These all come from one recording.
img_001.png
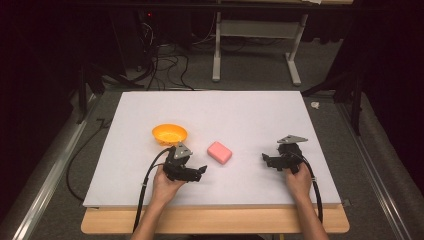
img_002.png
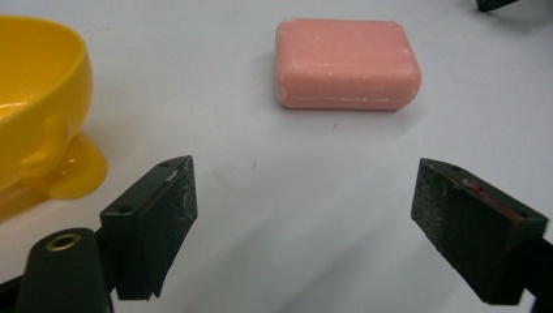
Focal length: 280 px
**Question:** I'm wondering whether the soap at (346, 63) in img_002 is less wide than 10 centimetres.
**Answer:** yes

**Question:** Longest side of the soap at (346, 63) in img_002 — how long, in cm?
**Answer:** 7.4

